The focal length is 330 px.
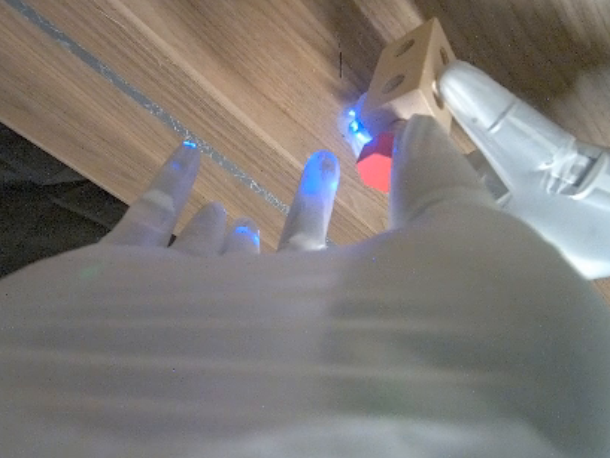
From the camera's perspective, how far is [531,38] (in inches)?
10.10

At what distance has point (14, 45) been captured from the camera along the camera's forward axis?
13.20 inches

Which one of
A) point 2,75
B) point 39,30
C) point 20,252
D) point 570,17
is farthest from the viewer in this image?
point 20,252

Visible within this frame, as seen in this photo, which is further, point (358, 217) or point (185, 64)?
point (358, 217)

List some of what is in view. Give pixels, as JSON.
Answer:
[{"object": "block", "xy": [412, 73]}, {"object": "screw", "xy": [376, 167]}]

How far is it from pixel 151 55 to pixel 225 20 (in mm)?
97

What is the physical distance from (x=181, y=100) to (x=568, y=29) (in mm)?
329

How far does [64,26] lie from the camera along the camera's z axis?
306 mm

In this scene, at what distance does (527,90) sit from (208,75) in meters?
0.274

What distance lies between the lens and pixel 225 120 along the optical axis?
364 millimetres

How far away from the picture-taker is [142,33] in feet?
0.981

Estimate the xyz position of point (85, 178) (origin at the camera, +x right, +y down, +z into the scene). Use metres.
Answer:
(-0.383, -0.082, 0.525)

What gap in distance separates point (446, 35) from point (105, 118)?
0.391 m

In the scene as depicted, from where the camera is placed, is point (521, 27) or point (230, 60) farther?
point (230, 60)

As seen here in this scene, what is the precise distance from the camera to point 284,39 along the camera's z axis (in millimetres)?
283

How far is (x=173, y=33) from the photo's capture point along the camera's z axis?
294 mm

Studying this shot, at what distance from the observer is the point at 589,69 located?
26.7cm

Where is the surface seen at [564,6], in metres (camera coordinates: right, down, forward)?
(0.162, -0.132, 0.240)
